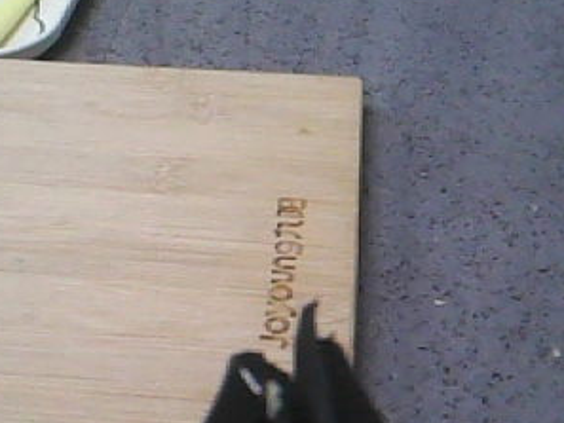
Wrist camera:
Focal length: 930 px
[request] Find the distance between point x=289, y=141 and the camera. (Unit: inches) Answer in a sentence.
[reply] The distance between the lens and point x=289, y=141 is 14.2 inches.
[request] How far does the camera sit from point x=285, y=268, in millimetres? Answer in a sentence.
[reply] The estimated depth of point x=285, y=268 from the camera is 307 millimetres.
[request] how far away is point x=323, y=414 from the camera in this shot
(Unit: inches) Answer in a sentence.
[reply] The distance from the camera to point x=323, y=414 is 3.7 inches.
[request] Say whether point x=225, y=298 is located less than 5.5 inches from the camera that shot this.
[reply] No.
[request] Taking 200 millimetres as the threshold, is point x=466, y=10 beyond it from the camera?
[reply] Yes.
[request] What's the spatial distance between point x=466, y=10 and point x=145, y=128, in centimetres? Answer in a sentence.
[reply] Point x=466, y=10 and point x=145, y=128 sit about 19.9 centimetres from each other.
